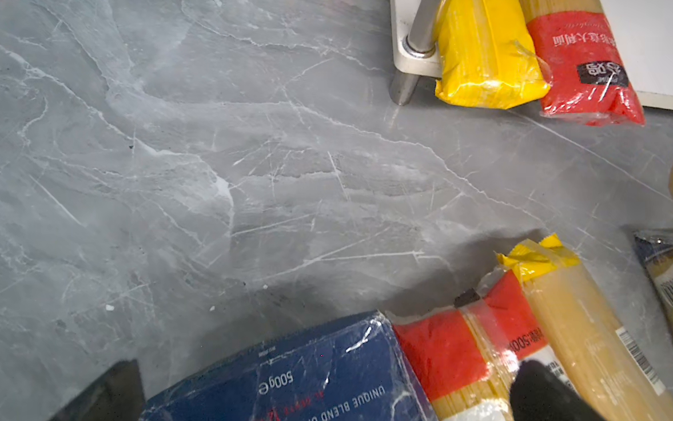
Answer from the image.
<question>Please identify which of the surface at (100,204) and the surface at (100,70) is nearest the camera. Use a full sentence.</question>
<answer>When the surface at (100,204) and the surface at (100,70) are compared by distance to the camera, the closer is the surface at (100,204).</answer>
<question>Please identify which of the surface at (86,65) and the surface at (122,288) is nearest the camera. Use a full sentence.</question>
<answer>When the surface at (86,65) and the surface at (122,288) are compared by distance to the camera, the closer is the surface at (122,288).</answer>
<question>Please identify which of the surface at (138,20) and the surface at (452,77) is nearest the camera. Use a full sentence.</question>
<answer>When the surface at (138,20) and the surface at (452,77) are compared by distance to the camera, the closer is the surface at (452,77).</answer>
<question>Checking: how far is the surface at (269,106) from my camera right now, in centimeters? No need to be exact. Use a full sentence.</question>
<answer>Looking through the camera, the surface at (269,106) is about 37 cm away.</answer>
